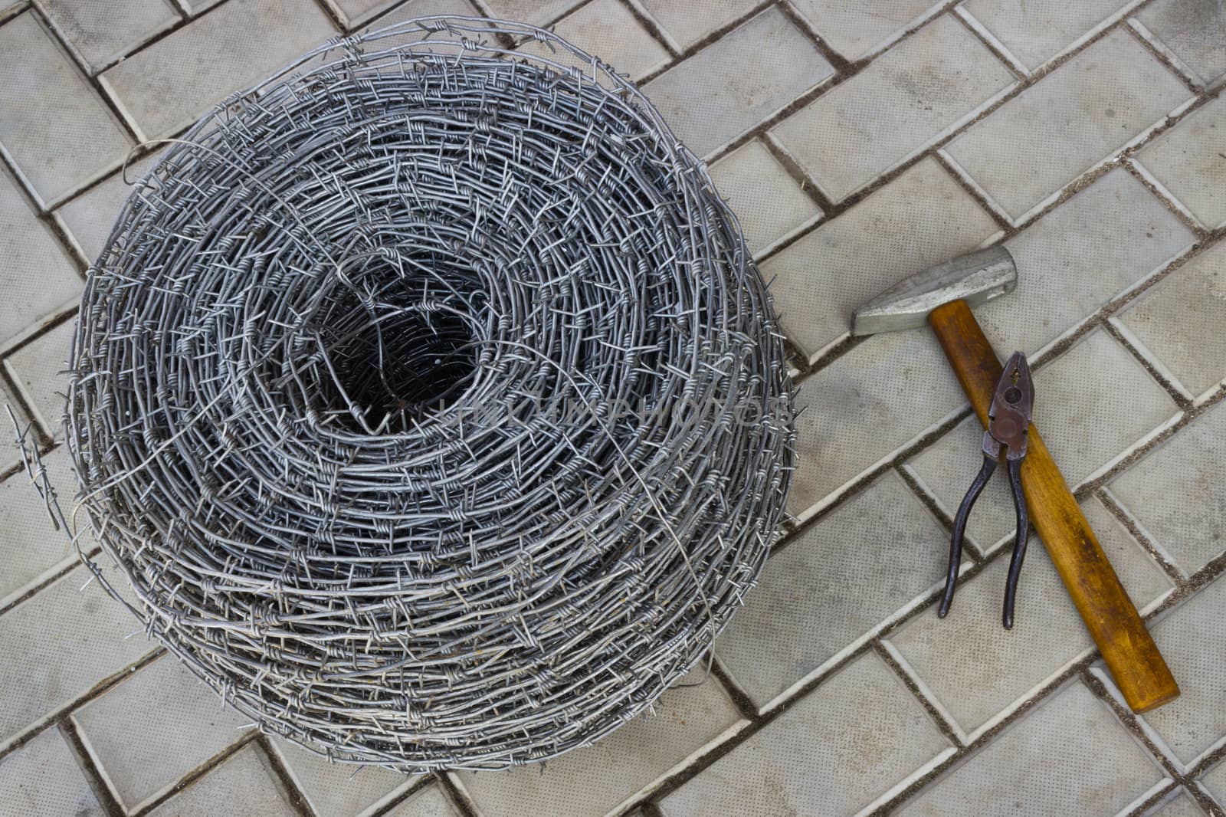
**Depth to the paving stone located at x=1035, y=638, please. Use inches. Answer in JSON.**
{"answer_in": 44.0}

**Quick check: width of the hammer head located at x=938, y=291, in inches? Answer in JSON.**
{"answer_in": 1.0}

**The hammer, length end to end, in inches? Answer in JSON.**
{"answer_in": 13.2}

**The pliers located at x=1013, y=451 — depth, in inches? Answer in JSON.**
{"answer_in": 43.2}

